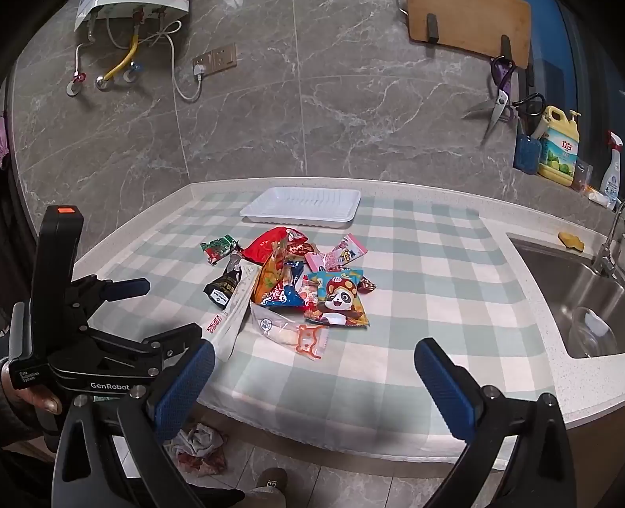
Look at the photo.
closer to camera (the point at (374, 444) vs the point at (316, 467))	point at (374, 444)
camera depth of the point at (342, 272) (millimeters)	394
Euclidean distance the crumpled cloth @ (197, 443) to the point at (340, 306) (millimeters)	1029
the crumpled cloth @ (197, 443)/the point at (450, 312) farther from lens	crumpled cloth @ (197, 443)
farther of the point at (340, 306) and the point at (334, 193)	point at (334, 193)
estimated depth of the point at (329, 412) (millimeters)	246
